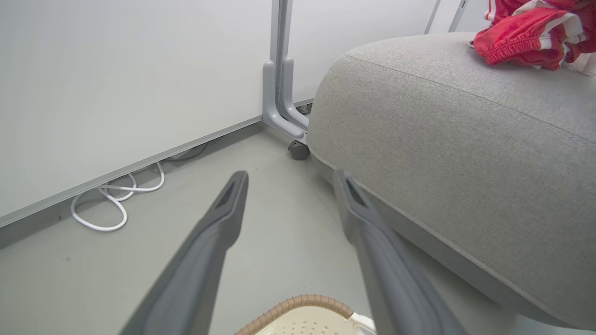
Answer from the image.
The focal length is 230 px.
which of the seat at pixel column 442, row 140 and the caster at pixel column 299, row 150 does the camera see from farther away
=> Farther: the caster
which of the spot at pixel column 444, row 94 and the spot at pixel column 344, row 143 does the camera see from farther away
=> Farther: the spot at pixel column 344, row 143
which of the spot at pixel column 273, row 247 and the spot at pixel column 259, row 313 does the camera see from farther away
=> Farther: the spot at pixel column 273, row 247
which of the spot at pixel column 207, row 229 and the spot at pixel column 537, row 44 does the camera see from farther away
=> Farther: the spot at pixel column 537, row 44
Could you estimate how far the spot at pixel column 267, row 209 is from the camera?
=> Around 533 mm.
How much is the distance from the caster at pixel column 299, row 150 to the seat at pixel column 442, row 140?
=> My estimate is 417 mm.
